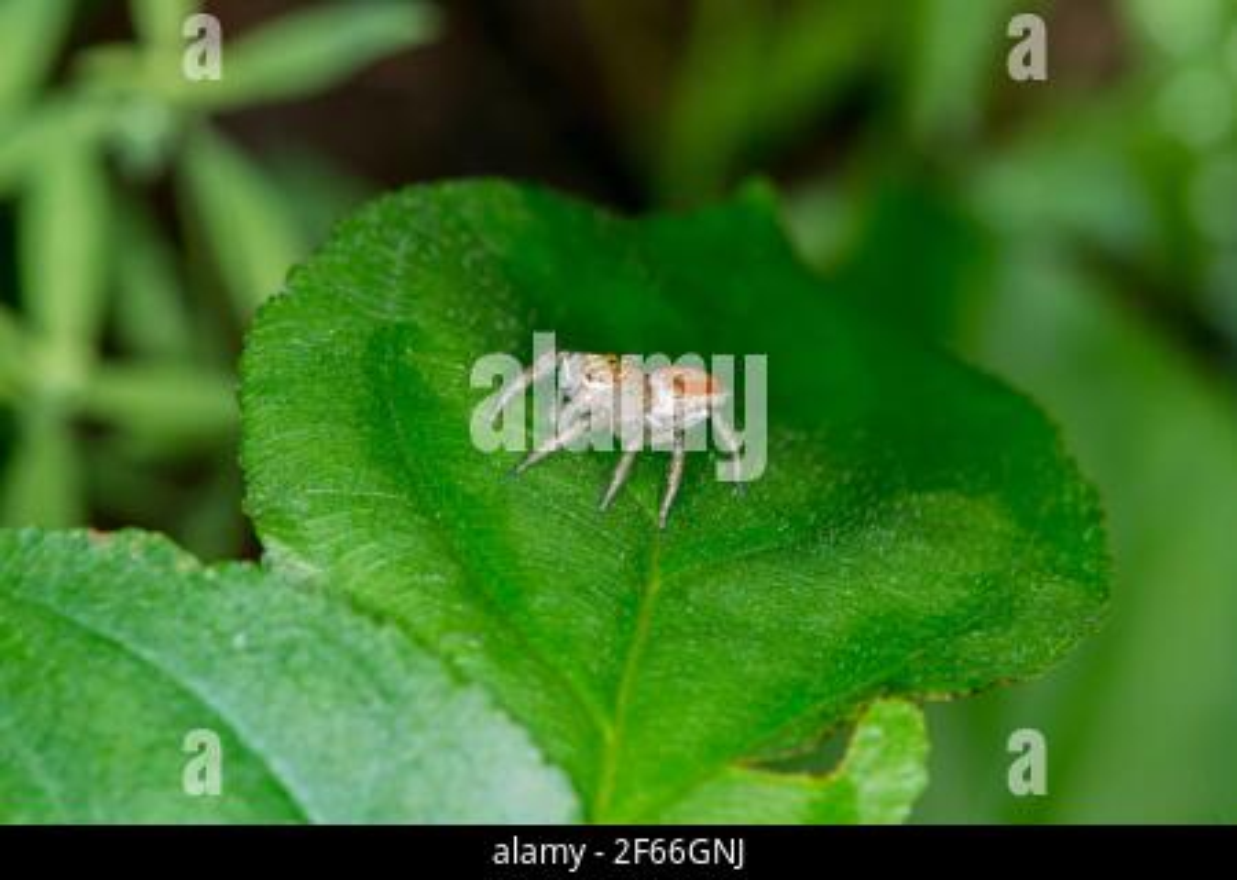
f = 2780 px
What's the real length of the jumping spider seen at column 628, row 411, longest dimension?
11 millimeters
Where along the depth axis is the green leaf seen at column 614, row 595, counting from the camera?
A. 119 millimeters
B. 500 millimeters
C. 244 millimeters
A
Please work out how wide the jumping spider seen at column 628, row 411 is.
7 millimeters
